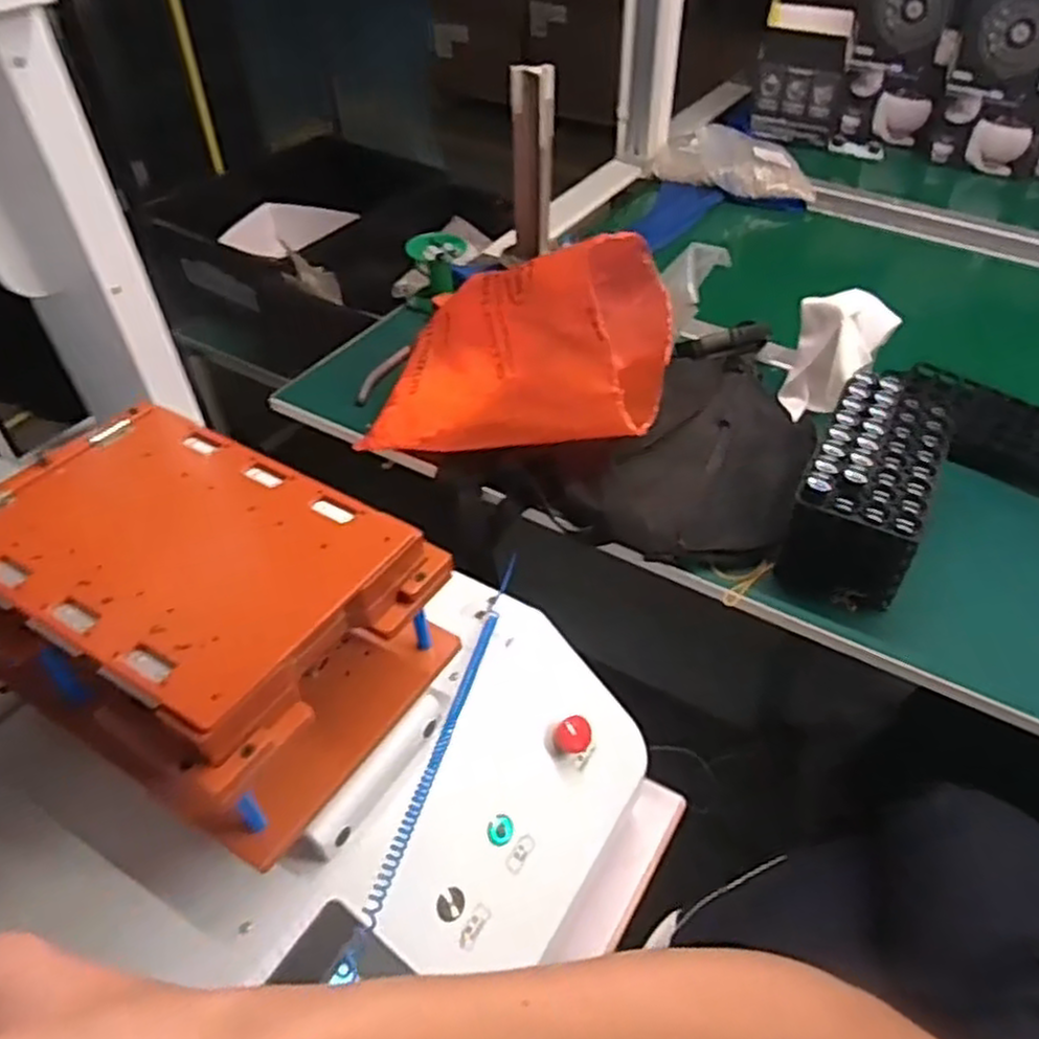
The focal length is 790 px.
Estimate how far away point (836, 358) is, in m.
0.762
